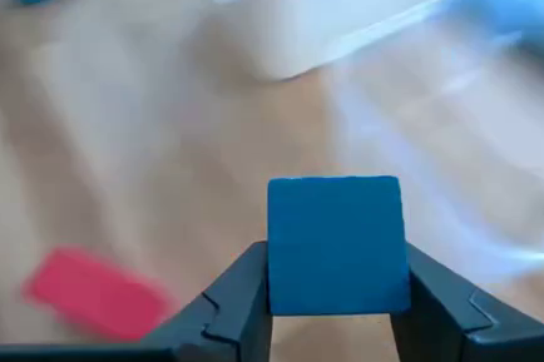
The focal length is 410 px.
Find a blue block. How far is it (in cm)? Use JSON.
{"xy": [337, 263], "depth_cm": 8.6}
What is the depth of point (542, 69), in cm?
30.4
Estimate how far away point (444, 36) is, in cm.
32.6
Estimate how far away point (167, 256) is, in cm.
23.3
